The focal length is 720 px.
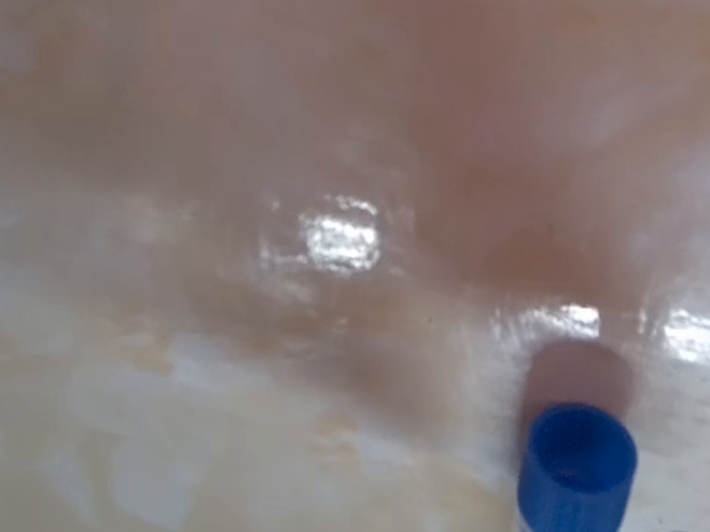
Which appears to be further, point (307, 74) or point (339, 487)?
point (339, 487)

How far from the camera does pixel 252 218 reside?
10.1cm

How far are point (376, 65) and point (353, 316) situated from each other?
0.034 meters

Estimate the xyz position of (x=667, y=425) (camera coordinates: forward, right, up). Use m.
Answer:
(0.102, 0.046, -0.022)

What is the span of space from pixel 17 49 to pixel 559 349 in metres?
0.076

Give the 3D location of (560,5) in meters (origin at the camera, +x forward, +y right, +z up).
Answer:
(0.076, 0.023, 0.027)

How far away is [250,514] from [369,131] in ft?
0.220

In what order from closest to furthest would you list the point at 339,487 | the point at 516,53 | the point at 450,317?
the point at 516,53
the point at 450,317
the point at 339,487

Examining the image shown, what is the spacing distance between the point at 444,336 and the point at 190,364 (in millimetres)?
37

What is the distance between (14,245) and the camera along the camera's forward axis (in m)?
0.112

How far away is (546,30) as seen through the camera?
78 millimetres

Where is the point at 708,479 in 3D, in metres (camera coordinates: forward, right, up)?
(0.106, 0.054, -0.031)

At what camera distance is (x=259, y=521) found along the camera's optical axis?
130 mm

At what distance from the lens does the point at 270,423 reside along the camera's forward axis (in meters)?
0.119

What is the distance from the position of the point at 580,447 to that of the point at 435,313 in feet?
0.088

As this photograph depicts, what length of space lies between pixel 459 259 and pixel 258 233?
2.7 cm

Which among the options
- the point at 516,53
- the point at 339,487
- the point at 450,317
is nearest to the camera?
the point at 516,53

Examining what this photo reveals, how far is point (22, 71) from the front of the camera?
9.8 centimetres

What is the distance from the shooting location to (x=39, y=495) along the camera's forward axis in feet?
0.448

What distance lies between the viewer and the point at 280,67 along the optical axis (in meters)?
0.089

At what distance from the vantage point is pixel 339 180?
0.095m

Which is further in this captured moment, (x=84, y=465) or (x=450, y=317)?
(x=84, y=465)
